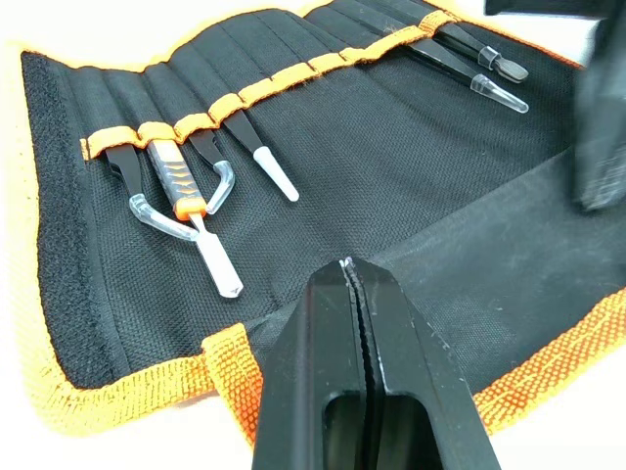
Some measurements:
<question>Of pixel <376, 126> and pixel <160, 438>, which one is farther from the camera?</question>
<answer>pixel <376, 126></answer>
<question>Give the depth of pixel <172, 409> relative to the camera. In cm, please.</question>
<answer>8.6 centimeters</answer>
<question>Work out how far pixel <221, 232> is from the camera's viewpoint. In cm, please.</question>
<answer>11.9 centimeters</answer>
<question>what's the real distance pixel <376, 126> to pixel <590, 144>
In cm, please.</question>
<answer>6.7 centimeters</answer>
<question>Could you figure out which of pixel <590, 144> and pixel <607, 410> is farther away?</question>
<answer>pixel <590, 144></answer>
